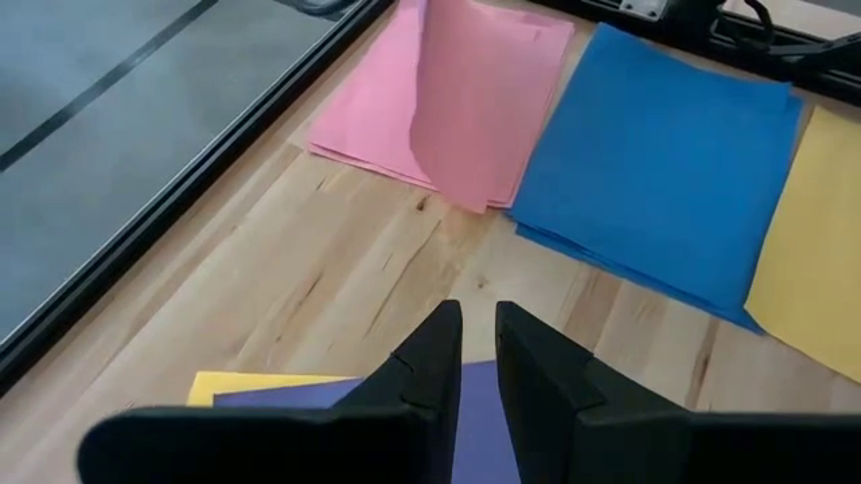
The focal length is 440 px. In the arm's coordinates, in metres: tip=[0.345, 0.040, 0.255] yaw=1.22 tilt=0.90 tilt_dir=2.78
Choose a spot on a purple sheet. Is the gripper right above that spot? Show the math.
Purple sheet: at (471, 404)
Spot straight below the gripper: (447, 450)
Offset right in the image ≈ 0.020 m
Offset up in the image ≈ 0.034 m
Image right, in the arm's axes = (cos(yaw), sin(yaw)) = (cos(1.22), sin(1.22)) = (0.344, 0.939)
Image up, in the arm's axes = (-sin(yaw), cos(yaw)) = (-0.939, 0.344)
Move = offset right × image right + offset up × image up = 0.020 × (0.344, 0.939) + 0.034 × (-0.939, 0.344) = (-0.025, 0.030) m
Target = tip + move = (0.345, 0.040) + (-0.025, 0.030) = (0.320, 0.070) m
Length of the move = √((-0.025)² + 0.030²) = 0.039 m
Lined up (within 0.02 m)? 0.039 ≥ 0.02, so no
